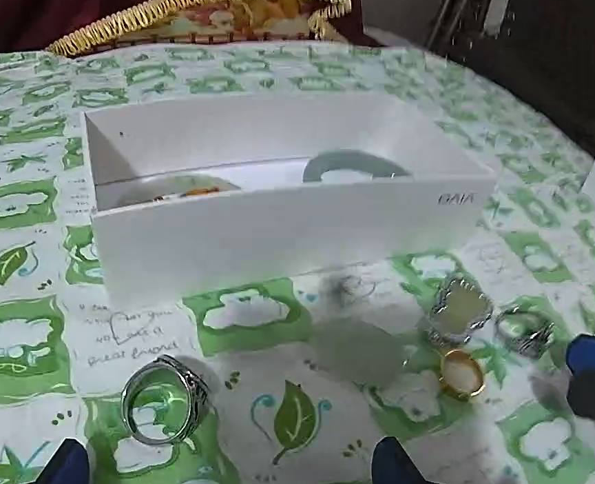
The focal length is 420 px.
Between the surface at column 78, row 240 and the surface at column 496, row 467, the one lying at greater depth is the surface at column 78, row 240.
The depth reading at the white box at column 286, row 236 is 6.4 in.
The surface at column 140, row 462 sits 4.2 in from the camera.
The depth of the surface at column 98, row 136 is 7.6 in.
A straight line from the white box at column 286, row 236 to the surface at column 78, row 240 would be 3.7 in long.
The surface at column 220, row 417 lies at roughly 4.9 in from the camera.
